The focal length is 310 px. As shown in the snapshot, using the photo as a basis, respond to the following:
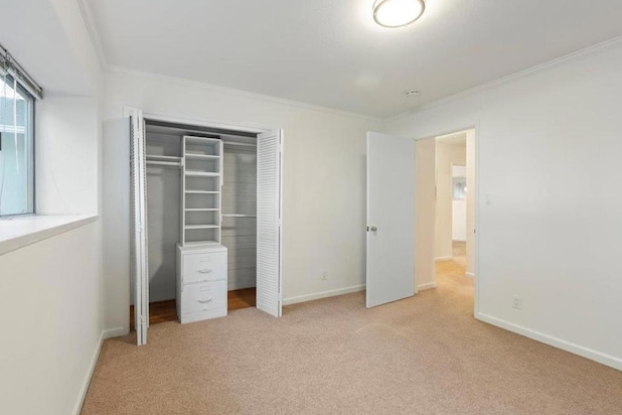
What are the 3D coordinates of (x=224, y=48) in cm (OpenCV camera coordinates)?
(-70, -129, 252)

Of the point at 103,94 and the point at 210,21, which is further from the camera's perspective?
the point at 103,94

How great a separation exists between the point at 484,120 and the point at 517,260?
147 centimetres

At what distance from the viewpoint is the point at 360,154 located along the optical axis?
4410 mm

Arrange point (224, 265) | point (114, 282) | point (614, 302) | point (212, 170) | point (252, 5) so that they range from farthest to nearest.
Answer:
point (212, 170), point (224, 265), point (114, 282), point (614, 302), point (252, 5)

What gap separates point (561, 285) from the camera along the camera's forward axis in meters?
2.68

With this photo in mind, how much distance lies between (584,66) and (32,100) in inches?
169

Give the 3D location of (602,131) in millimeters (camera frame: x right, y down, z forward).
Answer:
(2296, -598, 2442)

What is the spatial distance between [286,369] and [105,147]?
246 cm

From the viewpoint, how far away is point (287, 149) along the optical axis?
3803mm

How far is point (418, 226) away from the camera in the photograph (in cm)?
444

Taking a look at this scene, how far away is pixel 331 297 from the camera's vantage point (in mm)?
4069

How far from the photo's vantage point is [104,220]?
9.10 ft

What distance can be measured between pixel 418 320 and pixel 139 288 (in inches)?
107

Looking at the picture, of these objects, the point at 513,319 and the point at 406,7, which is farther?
the point at 513,319

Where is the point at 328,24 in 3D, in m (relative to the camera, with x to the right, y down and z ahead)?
(0.12, -1.27, 2.16)

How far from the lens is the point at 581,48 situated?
2.49 metres

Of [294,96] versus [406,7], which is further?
[294,96]

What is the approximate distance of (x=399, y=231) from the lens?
13.1 ft

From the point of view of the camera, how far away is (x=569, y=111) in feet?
8.62

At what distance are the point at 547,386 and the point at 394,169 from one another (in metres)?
2.55

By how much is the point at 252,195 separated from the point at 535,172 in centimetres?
335

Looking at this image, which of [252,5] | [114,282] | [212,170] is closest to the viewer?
[252,5]
